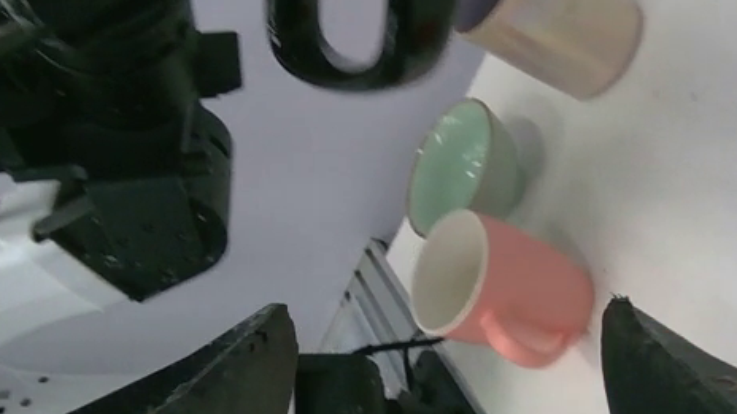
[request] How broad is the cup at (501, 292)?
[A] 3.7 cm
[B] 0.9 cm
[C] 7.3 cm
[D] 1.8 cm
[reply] C
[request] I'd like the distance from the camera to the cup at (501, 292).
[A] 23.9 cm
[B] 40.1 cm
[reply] B
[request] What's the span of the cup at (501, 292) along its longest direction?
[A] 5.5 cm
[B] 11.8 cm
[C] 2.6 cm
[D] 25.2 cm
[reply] B
